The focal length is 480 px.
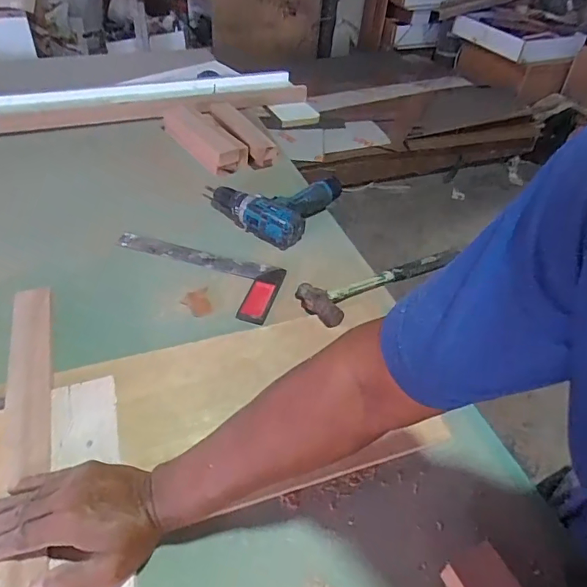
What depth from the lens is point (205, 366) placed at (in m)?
0.64

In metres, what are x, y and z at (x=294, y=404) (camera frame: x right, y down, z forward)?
(0.000, 0.085, 0.380)

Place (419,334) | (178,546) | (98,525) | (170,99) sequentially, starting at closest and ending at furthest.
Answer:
(419,334) → (98,525) → (178,546) → (170,99)

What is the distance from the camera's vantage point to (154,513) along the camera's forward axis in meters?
0.44

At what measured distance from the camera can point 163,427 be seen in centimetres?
55.9

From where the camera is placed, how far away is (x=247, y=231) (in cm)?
87.0

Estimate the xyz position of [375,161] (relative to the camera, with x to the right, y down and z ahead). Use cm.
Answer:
(44.3, -72.2, 258.7)

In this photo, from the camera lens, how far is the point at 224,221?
901mm

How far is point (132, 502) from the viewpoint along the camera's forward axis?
44.7 centimetres

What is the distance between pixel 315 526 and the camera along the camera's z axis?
0.51 metres

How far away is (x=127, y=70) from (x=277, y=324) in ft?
4.72

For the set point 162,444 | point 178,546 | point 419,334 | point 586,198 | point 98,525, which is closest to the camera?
point 586,198

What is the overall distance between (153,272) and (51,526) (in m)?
0.43

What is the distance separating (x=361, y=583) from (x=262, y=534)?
3.99 inches

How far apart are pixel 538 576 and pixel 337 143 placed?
7.528 feet

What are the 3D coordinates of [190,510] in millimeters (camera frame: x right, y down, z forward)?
(-92, 191, 432)

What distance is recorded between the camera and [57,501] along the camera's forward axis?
0.43m

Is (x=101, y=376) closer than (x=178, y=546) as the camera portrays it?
No

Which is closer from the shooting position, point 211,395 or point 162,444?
point 162,444

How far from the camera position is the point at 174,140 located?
42.21 inches

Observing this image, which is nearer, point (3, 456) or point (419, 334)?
point (419, 334)

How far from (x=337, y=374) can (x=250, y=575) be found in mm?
238

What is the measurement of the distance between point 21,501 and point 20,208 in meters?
0.69
